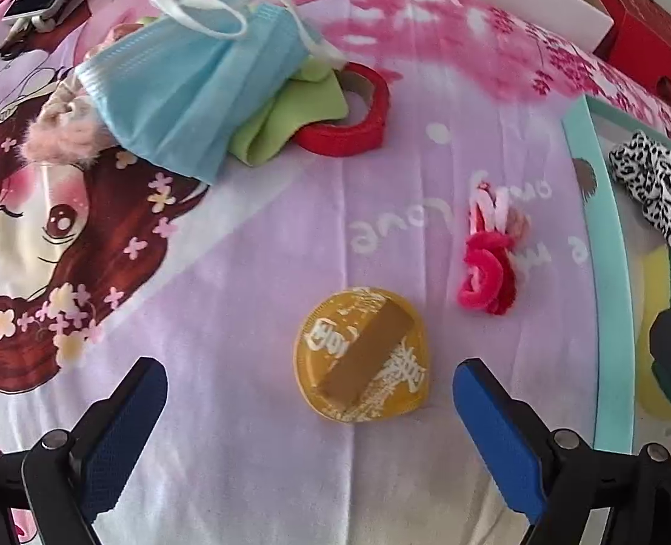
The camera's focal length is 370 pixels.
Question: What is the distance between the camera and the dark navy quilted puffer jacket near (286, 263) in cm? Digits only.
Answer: Dark navy quilted puffer jacket not found

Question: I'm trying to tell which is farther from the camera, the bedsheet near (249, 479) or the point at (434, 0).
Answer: point at (434, 0)

